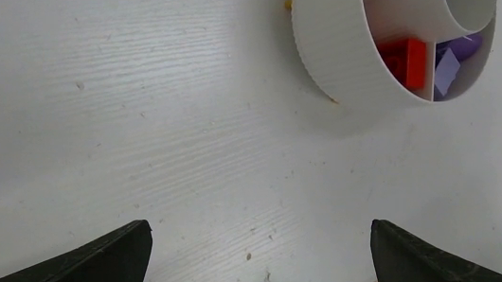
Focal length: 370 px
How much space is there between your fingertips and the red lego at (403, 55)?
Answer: 7 inches.
